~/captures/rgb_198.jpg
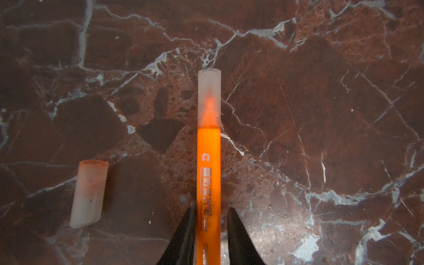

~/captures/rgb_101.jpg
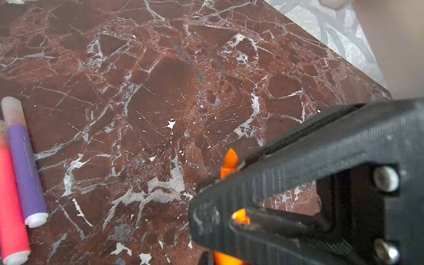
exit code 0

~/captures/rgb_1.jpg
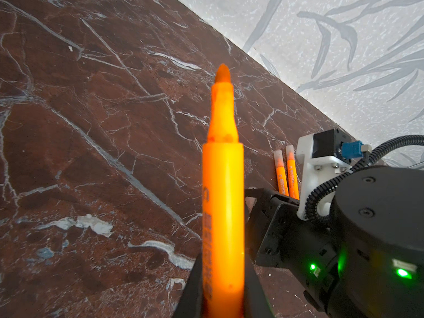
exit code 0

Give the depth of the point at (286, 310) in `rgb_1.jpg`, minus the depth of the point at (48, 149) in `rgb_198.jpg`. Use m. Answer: 0.135 metres
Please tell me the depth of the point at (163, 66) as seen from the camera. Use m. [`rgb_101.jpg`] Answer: 0.347 metres
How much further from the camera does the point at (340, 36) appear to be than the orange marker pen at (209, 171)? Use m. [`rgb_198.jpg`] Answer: 0.023 metres
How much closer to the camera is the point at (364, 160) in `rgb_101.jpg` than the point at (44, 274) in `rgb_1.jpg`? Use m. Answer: 0.096 metres
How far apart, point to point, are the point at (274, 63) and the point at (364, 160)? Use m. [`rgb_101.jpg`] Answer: 0.378 metres
